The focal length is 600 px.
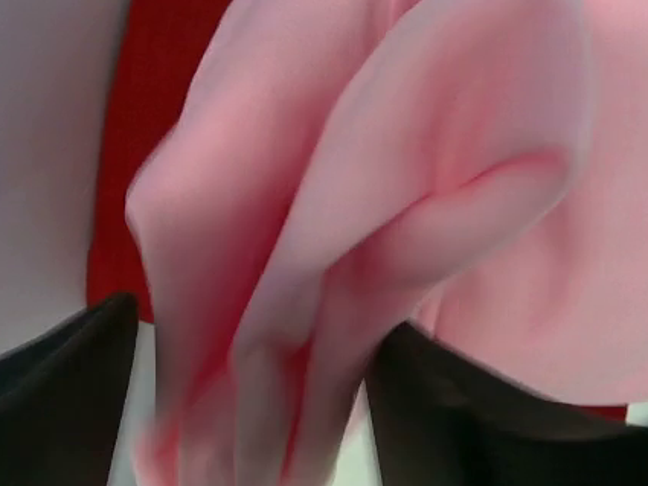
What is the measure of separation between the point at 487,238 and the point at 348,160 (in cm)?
2.6

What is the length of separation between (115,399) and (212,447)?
0.023 meters

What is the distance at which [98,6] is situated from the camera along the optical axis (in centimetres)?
28.7

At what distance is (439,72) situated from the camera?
101 mm

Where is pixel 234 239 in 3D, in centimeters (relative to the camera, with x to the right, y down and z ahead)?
(-1.8, -0.1, 11.6)

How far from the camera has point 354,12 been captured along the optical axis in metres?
0.113

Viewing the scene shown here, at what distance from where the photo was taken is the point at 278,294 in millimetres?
103

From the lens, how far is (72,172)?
295 millimetres

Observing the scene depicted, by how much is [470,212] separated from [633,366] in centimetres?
14.3

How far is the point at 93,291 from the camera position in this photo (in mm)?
317

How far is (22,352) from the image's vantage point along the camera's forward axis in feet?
0.319

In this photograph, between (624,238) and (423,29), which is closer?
(423,29)

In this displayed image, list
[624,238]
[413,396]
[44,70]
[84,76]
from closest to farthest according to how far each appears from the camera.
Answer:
[413,396], [624,238], [44,70], [84,76]

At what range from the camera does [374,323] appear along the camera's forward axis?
11.1 cm

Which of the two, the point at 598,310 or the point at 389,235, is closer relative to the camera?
the point at 389,235

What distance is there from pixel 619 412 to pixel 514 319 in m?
0.061

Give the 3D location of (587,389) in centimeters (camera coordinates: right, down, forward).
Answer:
(9.1, 5.1, 21.6)

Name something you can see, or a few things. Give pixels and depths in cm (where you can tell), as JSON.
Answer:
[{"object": "pink t-shirt", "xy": [474, 134]}, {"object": "red t-shirt", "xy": [170, 89], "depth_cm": 28.4}]
